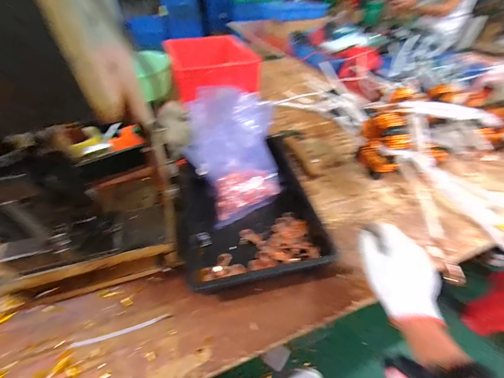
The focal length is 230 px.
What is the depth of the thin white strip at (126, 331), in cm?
34.6
